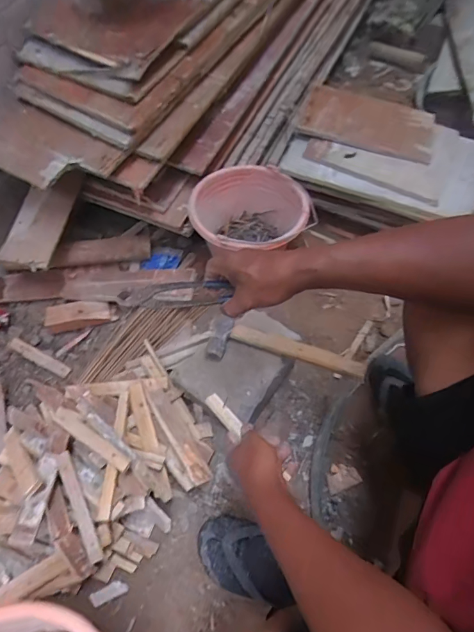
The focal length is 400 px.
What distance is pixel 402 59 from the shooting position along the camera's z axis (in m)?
1.572

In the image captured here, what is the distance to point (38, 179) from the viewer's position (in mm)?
762

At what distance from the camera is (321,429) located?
2.630ft

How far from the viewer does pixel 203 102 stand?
90.1 centimetres

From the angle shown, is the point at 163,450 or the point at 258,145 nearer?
the point at 163,450

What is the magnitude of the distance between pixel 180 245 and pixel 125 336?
1.002ft

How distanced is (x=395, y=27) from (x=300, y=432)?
165.5 centimetres

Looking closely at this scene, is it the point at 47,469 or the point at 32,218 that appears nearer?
the point at 47,469

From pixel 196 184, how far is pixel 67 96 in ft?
0.998

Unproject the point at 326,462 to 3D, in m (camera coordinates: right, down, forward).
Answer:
(0.173, 0.283, 0.777)

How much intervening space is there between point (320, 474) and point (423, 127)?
2.669 feet

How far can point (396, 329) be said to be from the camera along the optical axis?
909 millimetres

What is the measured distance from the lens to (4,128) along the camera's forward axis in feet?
2.695

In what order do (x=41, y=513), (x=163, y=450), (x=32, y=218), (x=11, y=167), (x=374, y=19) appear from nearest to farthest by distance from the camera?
(x=41, y=513) < (x=163, y=450) < (x=11, y=167) < (x=32, y=218) < (x=374, y=19)

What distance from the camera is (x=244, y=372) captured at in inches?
29.57

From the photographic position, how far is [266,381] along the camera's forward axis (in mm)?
745

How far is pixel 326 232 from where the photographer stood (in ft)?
3.387

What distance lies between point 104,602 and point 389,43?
196.2 cm

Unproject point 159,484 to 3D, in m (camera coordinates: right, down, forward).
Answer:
(-0.126, 0.276, 0.655)

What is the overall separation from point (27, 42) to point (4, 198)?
13.20 inches

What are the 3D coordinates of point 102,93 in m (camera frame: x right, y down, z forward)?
(-0.263, -0.435, 0.784)

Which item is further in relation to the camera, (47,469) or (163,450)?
(163,450)

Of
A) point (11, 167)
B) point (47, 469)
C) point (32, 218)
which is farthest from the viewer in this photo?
point (32, 218)
